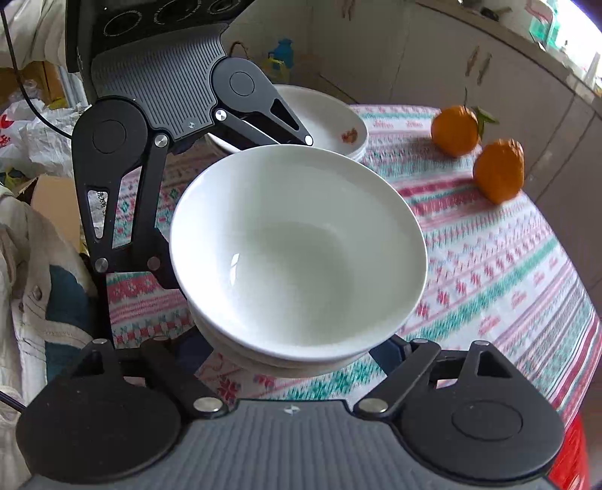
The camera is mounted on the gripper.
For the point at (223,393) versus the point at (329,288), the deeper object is the point at (223,393).
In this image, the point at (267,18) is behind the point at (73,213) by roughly 68 centimeters.
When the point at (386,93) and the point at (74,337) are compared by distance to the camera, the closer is the point at (74,337).
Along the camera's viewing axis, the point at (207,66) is 13 centimeters out.
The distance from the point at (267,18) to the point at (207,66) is 174 centimeters.
